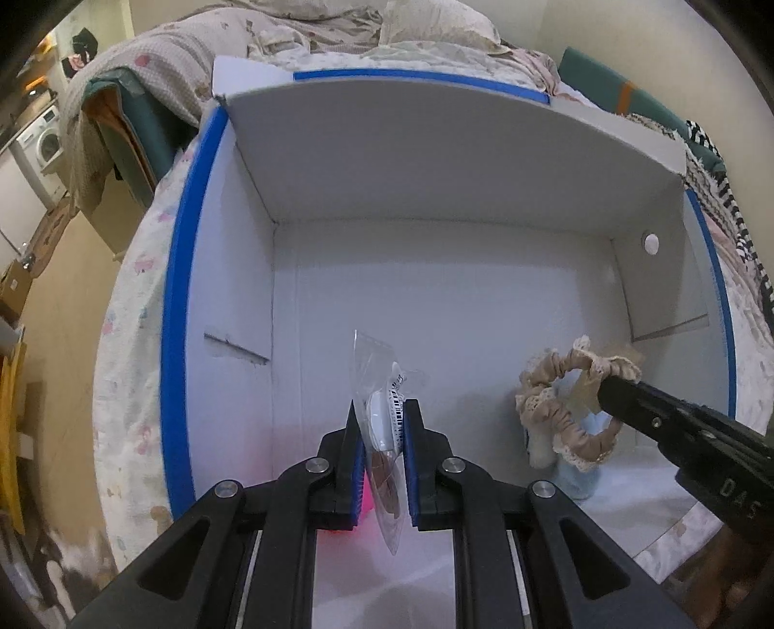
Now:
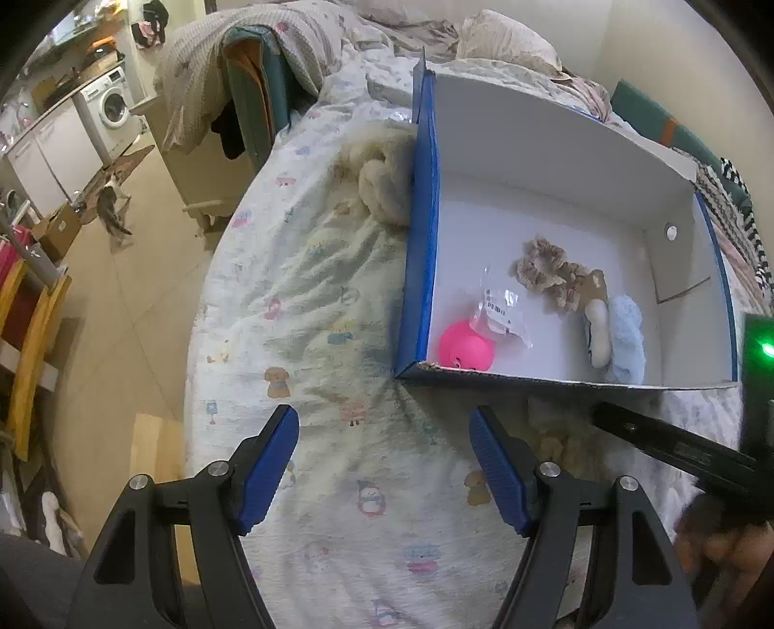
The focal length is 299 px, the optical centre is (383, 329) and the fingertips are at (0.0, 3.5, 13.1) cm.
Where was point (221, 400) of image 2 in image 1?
[125, 538]
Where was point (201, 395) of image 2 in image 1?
[111, 531]
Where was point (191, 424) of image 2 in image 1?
[114, 555]
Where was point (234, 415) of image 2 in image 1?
[136, 552]
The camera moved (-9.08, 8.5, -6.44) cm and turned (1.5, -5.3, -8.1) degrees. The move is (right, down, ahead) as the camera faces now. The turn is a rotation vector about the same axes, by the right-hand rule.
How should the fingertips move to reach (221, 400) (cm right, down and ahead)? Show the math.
Same point in image 1: (125, 538)
Lens distortion: too large to triangulate
Depth by eye ≈ 20.2 cm
Right of the camera ≈ -12.6 cm
Down from the camera ≈ 5.5 cm
Offset = (right, down, depth) - fingertips = (-12.6, 5.5, 20.2) - (0.0, 3.5, 13.1) = (-12.6, 2.0, 7.1) cm
Between the fingers? no
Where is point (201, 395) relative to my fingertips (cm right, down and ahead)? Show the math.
Same point in image 1: (111, 531)
Lens distortion: too large to triangulate
Depth by eye ≈ 20.2 cm
Right of the camera ≈ -14.5 cm
Down from the camera ≈ 5.3 cm
Offset = (right, down, depth) - fingertips = (-14.5, 5.3, 20.2) - (0.0, 3.5, 13.1) = (-14.5, 1.8, 7.1) cm
Between the fingers? no
